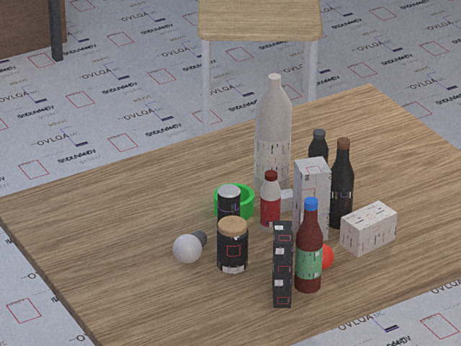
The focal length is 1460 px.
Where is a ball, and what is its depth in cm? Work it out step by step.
Location: (187, 249)
Endpoints: (173, 248), (201, 248)
Size in the image = 201 - 173 = 28 px
Actual size ~ 6.4 cm
Distance from the camera = focal length * actual size / size in the image = 1460 * 6.4 / 28 = 333.7 cm
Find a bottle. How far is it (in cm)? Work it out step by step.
Location: (269, 201)
Endpoints: (260, 201), (280, 201)
Size in the image = 280 - 260 = 20 px
Actual size ~ 4.7 cm
Distance from the camera = focal length * actual size / size in the image = 1460 * 4.7 / 20 = 343.1 cm
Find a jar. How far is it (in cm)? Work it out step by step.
Location: (232, 244)
Endpoints: (232, 215), (232, 273)
Size in the image = 273 - 215 = 58 px
Actual size ~ 13.1 cm
Distance from the camera = focal length * actual size / size in the image = 1460 * 13.1 / 58 = 329.8 cm
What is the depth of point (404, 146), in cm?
376.3
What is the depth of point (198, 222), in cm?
347.7
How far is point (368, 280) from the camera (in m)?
3.292
